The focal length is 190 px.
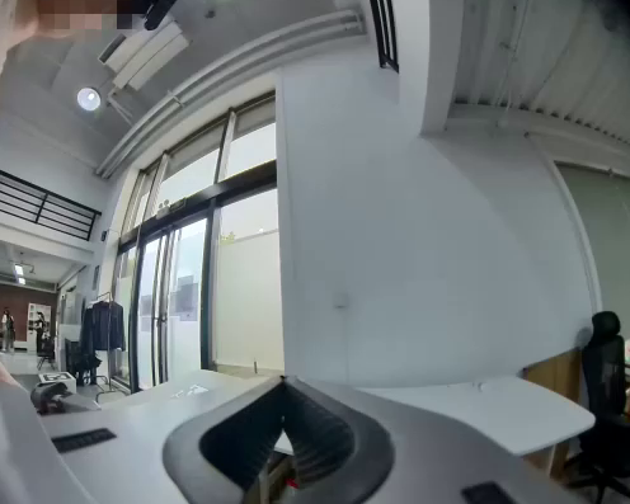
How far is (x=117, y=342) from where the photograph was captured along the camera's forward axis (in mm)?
1587

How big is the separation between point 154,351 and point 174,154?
382.2 cm

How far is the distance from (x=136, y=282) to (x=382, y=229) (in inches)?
127.60

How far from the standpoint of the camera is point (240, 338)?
4.882 feet

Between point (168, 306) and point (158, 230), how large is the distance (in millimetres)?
1245

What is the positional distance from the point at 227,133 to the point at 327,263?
2.736 m

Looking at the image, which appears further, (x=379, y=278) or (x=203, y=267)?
(x=203, y=267)

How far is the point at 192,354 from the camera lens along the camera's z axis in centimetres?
153.9

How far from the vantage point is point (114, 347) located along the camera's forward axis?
5.003 feet

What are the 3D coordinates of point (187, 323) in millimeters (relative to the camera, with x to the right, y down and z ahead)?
(-1348, 735, 1663)

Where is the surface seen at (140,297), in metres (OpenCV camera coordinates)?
(-2.500, 0.592, 2.030)

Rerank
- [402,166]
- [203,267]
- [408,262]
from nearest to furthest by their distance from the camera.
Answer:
[408,262], [402,166], [203,267]

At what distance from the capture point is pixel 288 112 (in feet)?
5.909

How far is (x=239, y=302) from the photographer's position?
160.4 cm

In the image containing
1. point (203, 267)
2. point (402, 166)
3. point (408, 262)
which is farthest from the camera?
point (203, 267)

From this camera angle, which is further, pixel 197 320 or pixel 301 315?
pixel 197 320

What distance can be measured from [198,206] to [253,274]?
1.248 meters

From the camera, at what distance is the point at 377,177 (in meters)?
1.296

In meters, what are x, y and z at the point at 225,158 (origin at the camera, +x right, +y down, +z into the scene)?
(-1.189, -1.339, 2.384)

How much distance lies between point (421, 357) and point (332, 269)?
2.316 feet

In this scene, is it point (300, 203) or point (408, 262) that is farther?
point (300, 203)

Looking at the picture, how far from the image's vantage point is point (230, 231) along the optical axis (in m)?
1.944

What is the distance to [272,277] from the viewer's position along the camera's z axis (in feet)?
5.201
